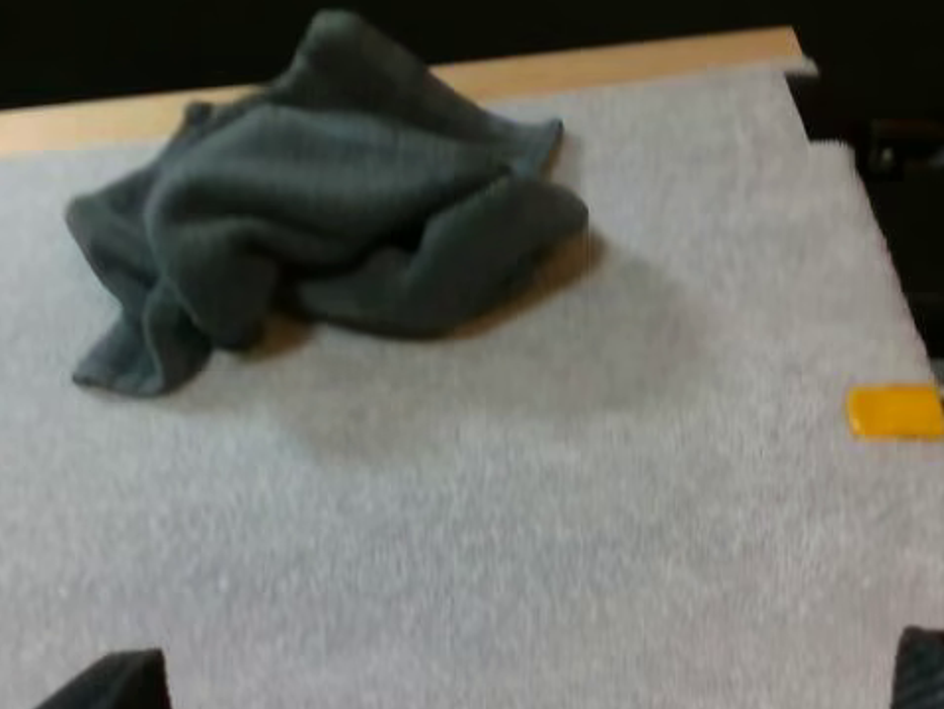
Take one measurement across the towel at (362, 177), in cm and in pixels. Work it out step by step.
True size ≈ 25.3 cm
Opposite edges: (76, 238), (559, 136)
Apparent size = √((559 − 76)² + (238 − 136)²) = 494 px
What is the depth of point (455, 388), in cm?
52.1
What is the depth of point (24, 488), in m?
0.51
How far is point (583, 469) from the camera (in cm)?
47.8
